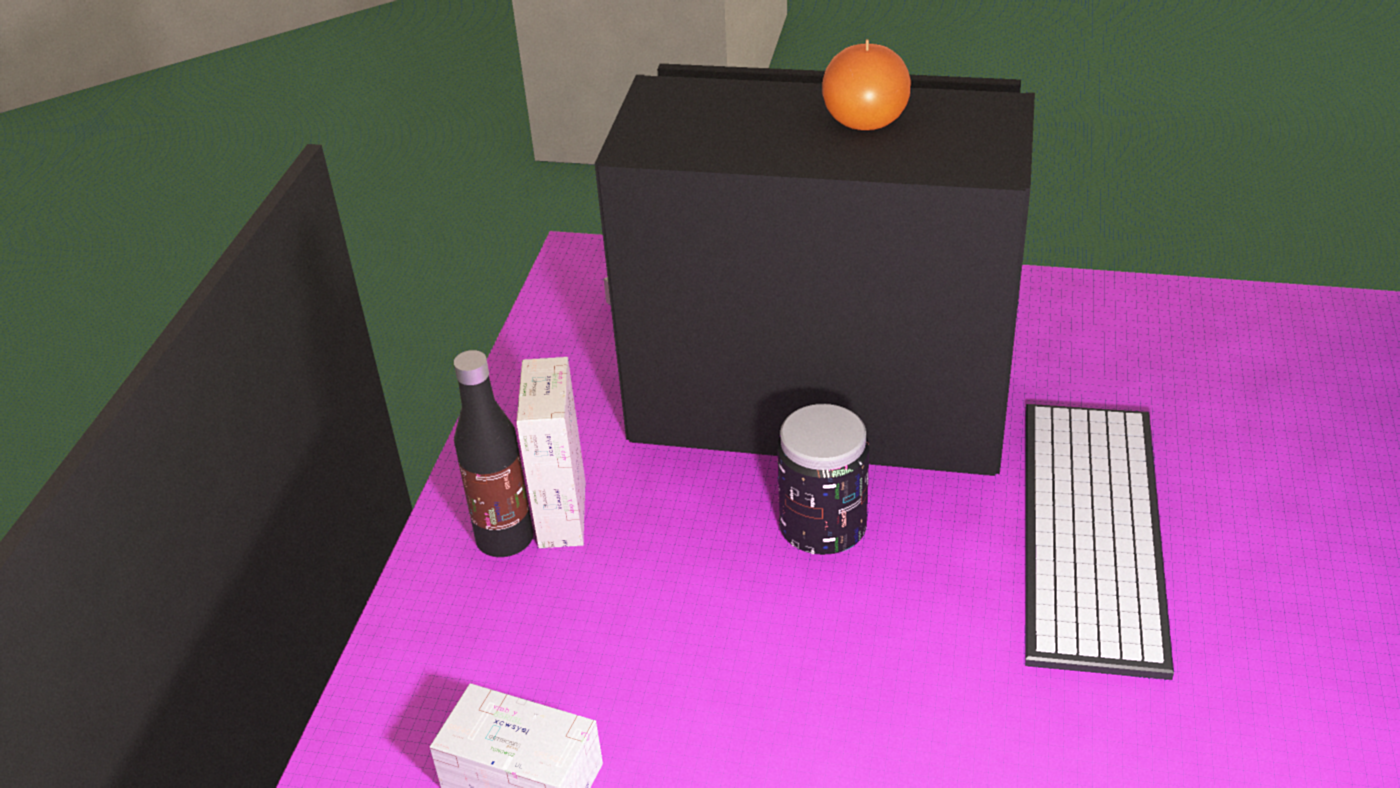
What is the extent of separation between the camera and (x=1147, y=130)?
3431 millimetres

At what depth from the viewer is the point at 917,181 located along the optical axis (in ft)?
4.383

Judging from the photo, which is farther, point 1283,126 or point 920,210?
point 1283,126

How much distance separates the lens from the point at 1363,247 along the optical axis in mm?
3035

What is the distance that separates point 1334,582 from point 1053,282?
20.83 inches

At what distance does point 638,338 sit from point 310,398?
650mm

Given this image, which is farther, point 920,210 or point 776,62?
point 776,62

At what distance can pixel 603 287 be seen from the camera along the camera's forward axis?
6.016ft

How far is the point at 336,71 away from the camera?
3872mm

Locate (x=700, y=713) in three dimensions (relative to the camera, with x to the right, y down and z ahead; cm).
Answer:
(0.0, 28.7, 132.6)

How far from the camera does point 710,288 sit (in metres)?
1.453

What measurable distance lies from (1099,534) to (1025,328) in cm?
35.4

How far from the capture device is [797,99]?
1.462 metres

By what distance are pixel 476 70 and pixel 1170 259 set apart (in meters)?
1.831

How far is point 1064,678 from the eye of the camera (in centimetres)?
133.5

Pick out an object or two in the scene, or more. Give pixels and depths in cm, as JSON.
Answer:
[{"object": "keyboard", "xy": [1093, 544], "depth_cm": 143.9}, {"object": "jar", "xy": [823, 479], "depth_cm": 139.3}]

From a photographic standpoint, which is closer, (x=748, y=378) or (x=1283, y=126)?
(x=748, y=378)

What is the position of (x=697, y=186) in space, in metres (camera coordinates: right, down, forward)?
(-0.002, -0.194, 1.379)
